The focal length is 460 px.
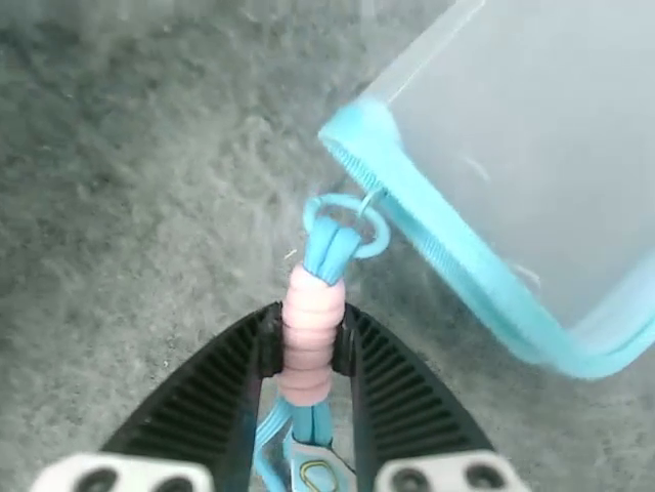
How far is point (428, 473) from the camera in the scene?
0.07 meters

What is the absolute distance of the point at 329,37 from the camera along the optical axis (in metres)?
0.16

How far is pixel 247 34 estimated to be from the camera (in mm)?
155

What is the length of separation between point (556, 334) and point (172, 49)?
0.517 feet

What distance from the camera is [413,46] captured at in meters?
0.16

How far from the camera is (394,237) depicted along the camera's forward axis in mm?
167

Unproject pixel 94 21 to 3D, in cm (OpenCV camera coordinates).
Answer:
(-7.9, -7.4, 15.1)

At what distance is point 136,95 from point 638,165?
180mm

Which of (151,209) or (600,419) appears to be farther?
(600,419)

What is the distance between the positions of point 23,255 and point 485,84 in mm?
171

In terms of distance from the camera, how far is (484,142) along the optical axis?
6.54 inches

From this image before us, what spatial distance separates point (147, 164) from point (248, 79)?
0.04m

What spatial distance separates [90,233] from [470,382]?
14.8 cm

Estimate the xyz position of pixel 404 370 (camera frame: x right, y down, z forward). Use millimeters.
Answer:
(15, 28, 104)

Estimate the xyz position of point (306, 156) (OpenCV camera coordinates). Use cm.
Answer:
(-1.1, -3.1, 16.1)

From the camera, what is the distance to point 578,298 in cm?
17.6

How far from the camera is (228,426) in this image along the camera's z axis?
0.09 meters

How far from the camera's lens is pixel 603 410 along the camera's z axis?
0.18m
